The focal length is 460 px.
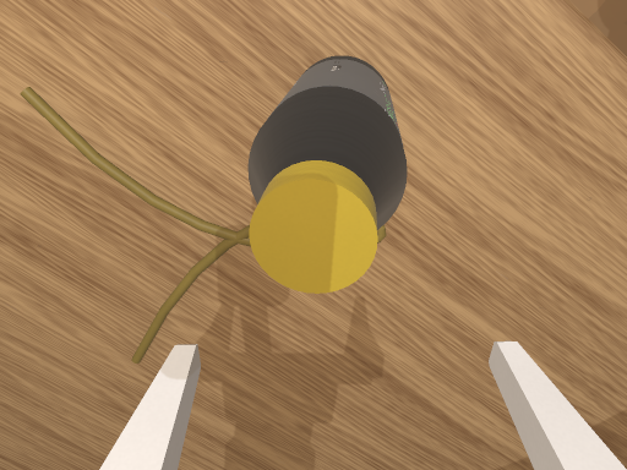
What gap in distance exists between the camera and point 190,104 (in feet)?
0.779

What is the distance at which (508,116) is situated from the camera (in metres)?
0.225

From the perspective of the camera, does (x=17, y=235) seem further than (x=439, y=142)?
Yes

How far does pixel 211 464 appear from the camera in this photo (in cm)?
37.1

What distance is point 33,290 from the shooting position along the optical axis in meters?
0.305

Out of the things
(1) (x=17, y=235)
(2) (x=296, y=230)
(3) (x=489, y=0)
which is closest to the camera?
(2) (x=296, y=230)

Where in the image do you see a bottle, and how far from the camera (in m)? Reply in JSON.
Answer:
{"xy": [316, 196], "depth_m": 0.102}

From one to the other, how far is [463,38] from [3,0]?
220 millimetres

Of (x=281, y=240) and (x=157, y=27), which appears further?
(x=157, y=27)

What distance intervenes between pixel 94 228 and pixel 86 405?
0.525 feet

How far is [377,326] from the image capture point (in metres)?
0.291

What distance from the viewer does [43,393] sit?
13.84 inches

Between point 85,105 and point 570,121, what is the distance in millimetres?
246

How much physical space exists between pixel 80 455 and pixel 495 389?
333 millimetres

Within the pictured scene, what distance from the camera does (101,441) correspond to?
37.1 centimetres

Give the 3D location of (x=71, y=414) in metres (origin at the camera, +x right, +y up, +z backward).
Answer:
(-0.189, -0.140, -0.359)

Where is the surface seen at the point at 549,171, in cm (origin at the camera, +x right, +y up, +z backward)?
(12.0, 3.2, -23.5)

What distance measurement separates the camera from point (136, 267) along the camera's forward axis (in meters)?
0.288
